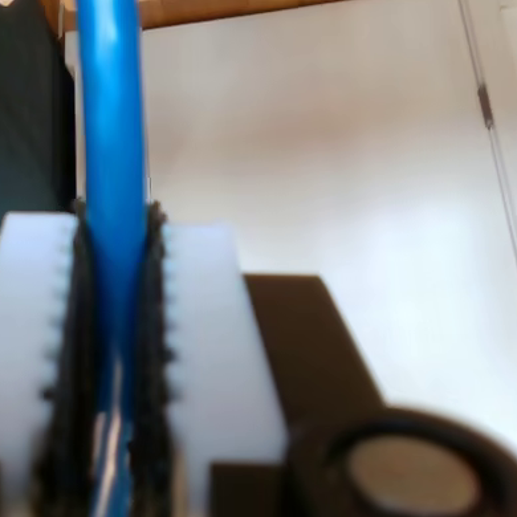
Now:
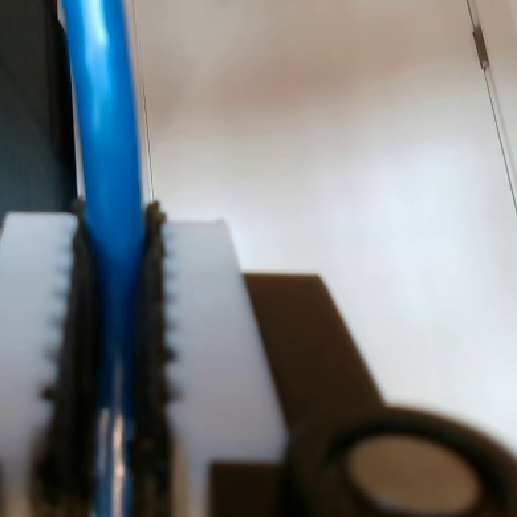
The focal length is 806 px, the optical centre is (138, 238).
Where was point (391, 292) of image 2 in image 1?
[391, 347]
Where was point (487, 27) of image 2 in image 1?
[491, 86]
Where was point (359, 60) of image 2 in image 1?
[363, 113]
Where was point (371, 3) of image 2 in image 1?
[376, 58]
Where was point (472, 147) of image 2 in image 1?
[475, 205]
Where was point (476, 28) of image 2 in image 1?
[481, 86]
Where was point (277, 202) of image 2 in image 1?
[278, 251]
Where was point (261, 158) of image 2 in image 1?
[263, 207]
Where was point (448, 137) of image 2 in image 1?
[451, 193]
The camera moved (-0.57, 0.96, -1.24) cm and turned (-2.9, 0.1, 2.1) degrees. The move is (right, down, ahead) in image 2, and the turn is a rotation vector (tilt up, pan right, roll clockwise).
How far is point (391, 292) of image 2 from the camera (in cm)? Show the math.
In image 1: (391, 347)
Lens distortion: small
With the camera's turn undone = (391, 347) rotated by (2.9, -0.1, -2.1) degrees = (391, 296)
Disparity in y = 296 − 292 = 4 px, too small to triangulate
Estimated depth ≈ 174.9 cm
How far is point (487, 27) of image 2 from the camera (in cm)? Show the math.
In image 1: (491, 86)
Lens distortion: small
With the camera's turn undone = (491, 86) rotated by (2.9, -0.1, -2.1) degrees = (487, 30)
Disparity in y = 30 − 27 = 3 px, too small to triangulate
Estimated depth ≈ 184.1 cm
